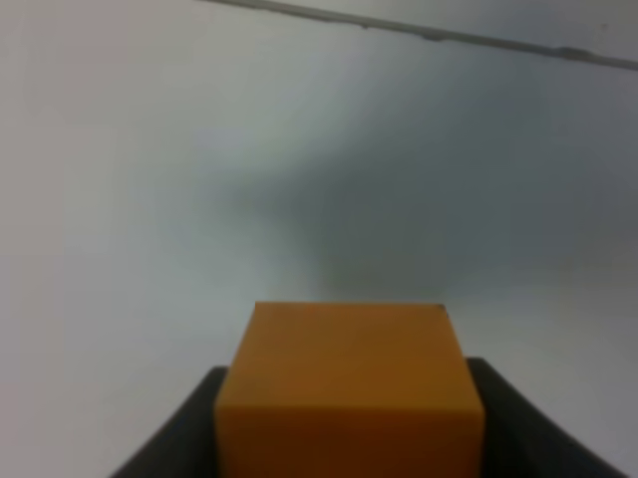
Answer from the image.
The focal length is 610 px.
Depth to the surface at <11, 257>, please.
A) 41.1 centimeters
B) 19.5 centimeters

B

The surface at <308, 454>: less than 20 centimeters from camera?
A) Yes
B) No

A

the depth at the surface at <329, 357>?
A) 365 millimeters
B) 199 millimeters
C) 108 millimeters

C

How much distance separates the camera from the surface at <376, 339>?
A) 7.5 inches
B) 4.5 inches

B

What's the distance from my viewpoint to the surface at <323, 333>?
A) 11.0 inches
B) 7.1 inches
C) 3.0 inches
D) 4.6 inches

D

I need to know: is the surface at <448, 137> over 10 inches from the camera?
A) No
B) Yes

A

